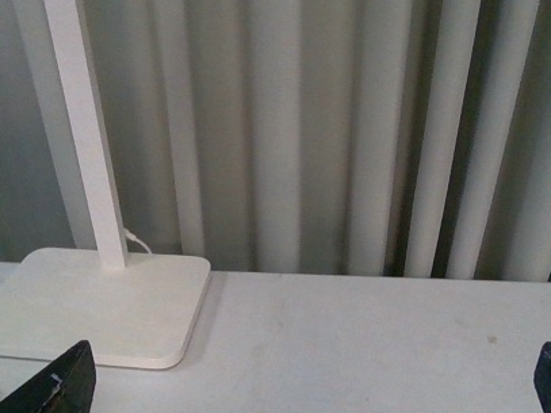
What's the horizontal offset of the white desk lamp at <91, 310> from the tool tip in this view? Don't use digits. Seven inches left
The white desk lamp at <91, 310>: how far in front of the fingers, along the direction the hand points? Don't use digits. Thirteen inches
